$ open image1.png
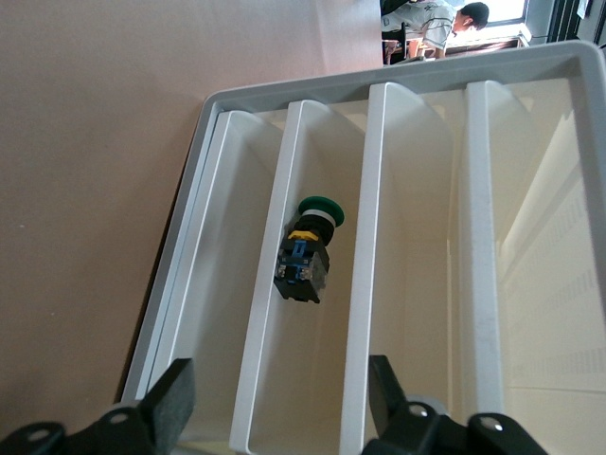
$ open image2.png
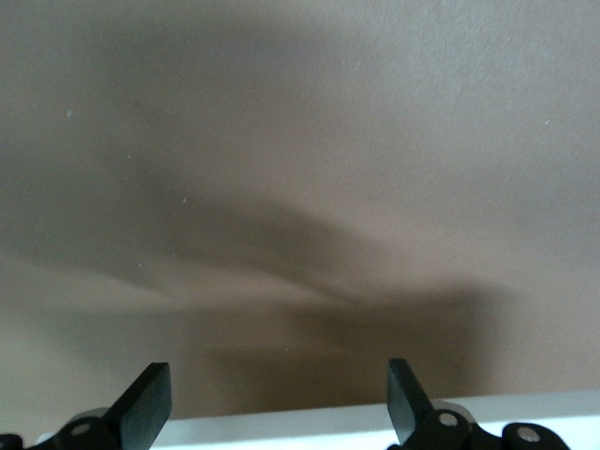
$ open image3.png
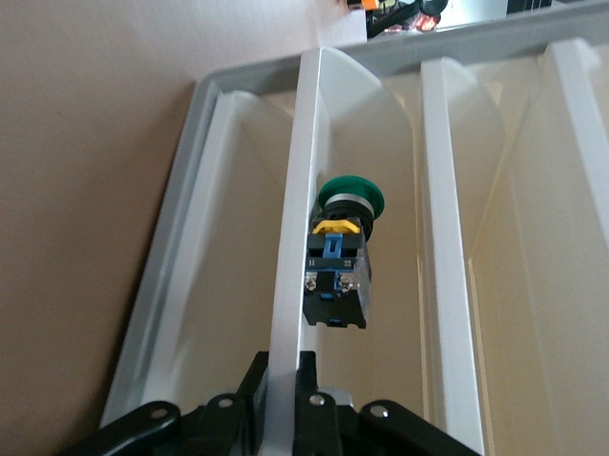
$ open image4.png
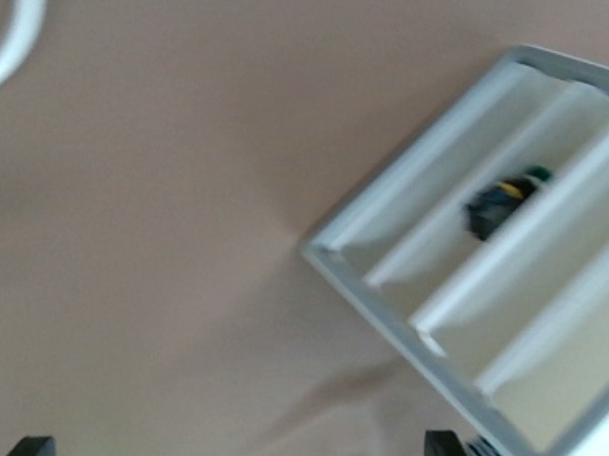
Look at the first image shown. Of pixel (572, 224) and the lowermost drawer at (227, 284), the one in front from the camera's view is pixel (572, 224).
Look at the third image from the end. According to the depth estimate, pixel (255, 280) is 21.0 cm from the camera.
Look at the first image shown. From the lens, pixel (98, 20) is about 21.7 cm away.
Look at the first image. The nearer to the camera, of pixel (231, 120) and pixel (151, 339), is pixel (151, 339).
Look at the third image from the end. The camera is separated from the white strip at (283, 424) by 15.8 cm.
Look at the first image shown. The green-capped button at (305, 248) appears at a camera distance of 26.2 cm.
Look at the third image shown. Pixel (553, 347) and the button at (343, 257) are 14.2 cm apart.
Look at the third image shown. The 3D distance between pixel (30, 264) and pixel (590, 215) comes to 22.9 cm.
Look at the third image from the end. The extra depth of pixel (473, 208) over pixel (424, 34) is 3.5 cm.
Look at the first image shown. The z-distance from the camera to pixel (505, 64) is 24.3 cm.
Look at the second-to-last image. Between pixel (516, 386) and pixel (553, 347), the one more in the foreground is pixel (553, 347).
